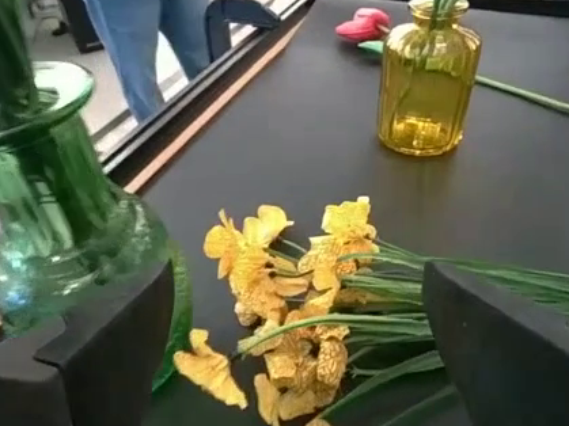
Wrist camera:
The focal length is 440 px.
**Question:** Going 2 cm along the direction the fingers point: short of the green vase at (59, 223) still? Reply YES or NO.
**Answer:** YES

**Question:** distance left right from fingers to the green vase at (59, 223) in centimetres?
**Answer:** left: 7.6 cm

